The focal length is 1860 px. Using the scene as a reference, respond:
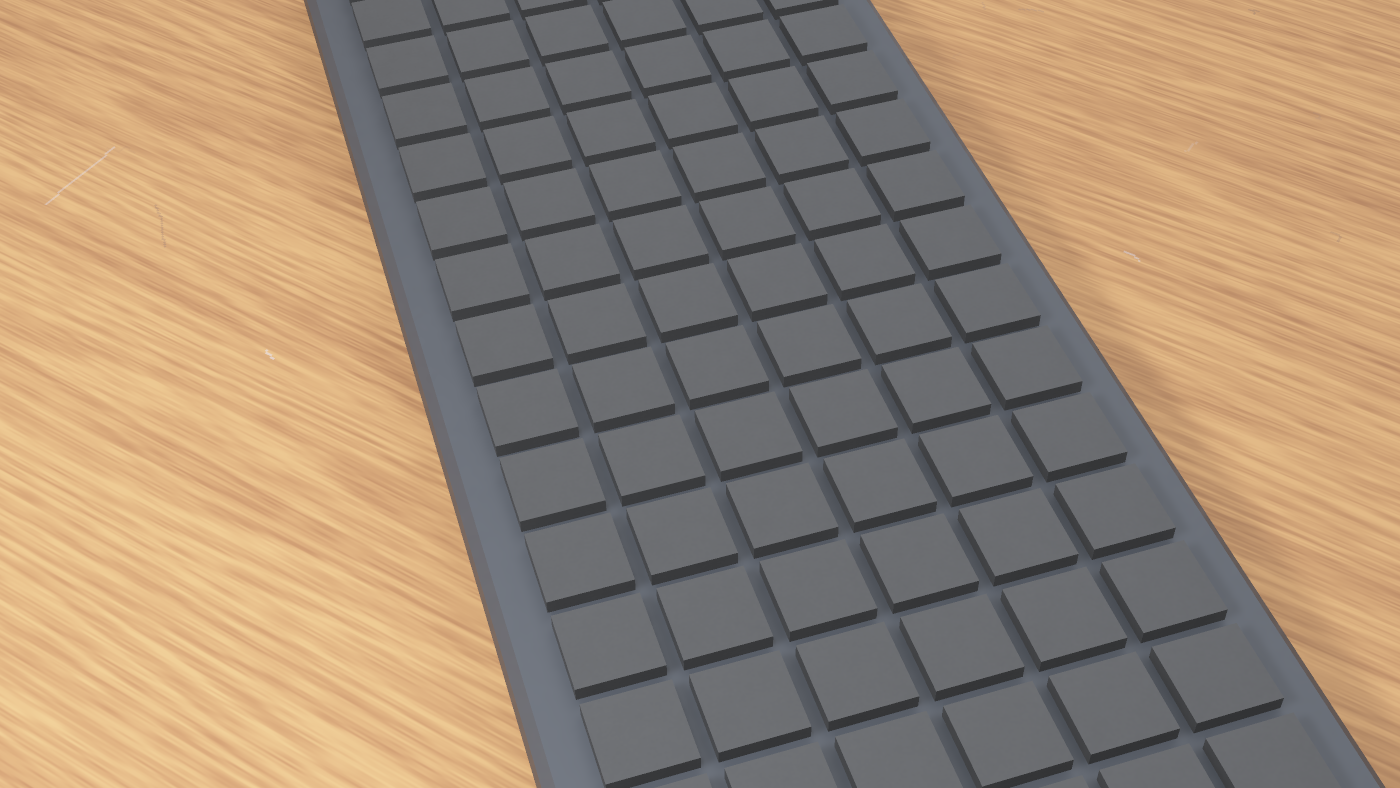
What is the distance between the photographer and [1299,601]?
34.2 cm

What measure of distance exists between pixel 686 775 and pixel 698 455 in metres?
0.069

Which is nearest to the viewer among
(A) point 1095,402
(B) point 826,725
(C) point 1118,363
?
(B) point 826,725

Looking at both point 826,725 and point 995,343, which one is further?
point 995,343

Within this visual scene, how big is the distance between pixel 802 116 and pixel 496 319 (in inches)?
3.59

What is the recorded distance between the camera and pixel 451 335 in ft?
1.221

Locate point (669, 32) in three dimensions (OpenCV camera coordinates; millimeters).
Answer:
(-7, -85, 436)

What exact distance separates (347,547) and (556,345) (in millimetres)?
57

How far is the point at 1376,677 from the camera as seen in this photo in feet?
1.084

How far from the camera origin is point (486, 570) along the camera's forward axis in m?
0.332

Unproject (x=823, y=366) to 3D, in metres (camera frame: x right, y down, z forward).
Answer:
(0.024, -0.005, 0.361)

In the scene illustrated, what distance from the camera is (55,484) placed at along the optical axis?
1.198ft

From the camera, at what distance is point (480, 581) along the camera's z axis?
33.2cm

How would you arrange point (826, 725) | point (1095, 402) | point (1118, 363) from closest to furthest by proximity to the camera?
point (826, 725)
point (1095, 402)
point (1118, 363)

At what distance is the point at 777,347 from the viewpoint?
14.35 inches

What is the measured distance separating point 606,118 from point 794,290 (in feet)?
0.225

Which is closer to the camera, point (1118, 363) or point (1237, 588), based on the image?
point (1237, 588)

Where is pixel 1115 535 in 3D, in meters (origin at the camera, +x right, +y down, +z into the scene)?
(0.074, 0.025, 0.331)

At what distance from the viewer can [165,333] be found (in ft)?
1.291

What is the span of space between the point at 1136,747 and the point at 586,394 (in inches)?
4.78

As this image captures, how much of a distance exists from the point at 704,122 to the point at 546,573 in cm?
12.8

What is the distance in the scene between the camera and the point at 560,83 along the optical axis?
0.423 metres
